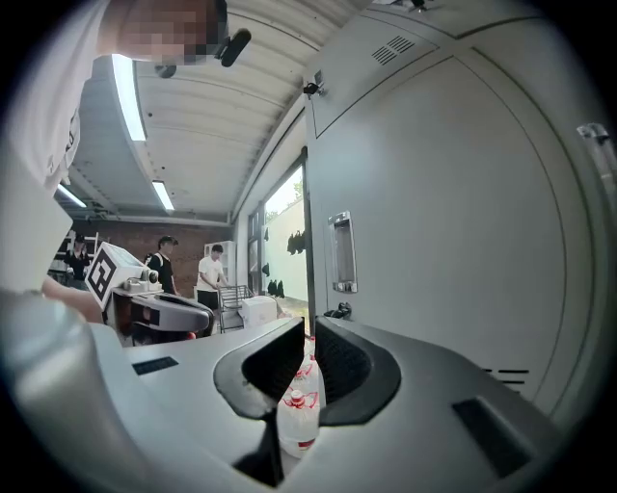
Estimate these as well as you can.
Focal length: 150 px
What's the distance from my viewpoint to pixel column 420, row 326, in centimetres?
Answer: 10.3 centimetres
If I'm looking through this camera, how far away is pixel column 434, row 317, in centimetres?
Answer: 9.5 centimetres
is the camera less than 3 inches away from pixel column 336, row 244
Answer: nope
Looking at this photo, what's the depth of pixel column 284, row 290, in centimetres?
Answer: 198.9 centimetres
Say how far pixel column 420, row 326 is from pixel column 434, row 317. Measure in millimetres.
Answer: 16 millimetres
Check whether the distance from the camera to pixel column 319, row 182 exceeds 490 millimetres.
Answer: nope
